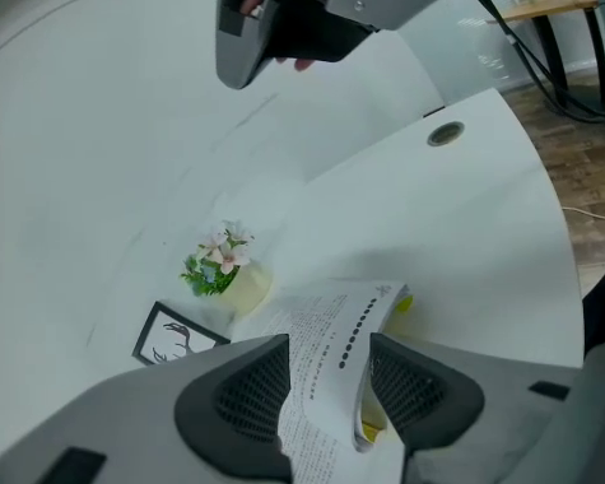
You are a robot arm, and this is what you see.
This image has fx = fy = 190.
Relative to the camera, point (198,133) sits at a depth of 0.505 meters.
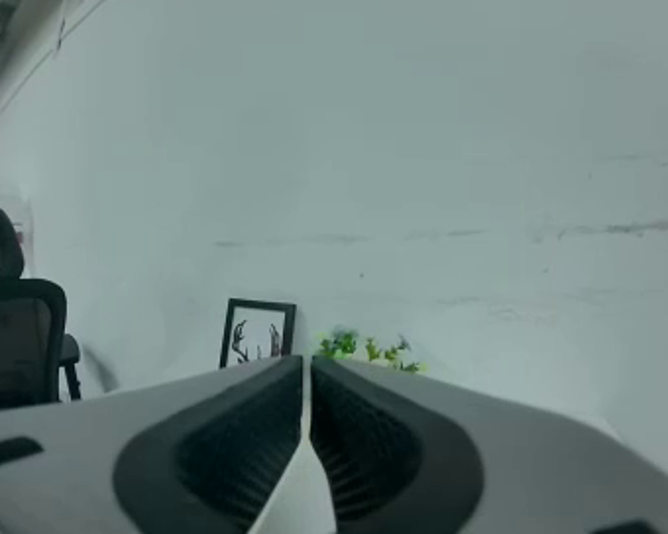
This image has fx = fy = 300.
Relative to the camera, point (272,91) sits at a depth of 0.542 meters.
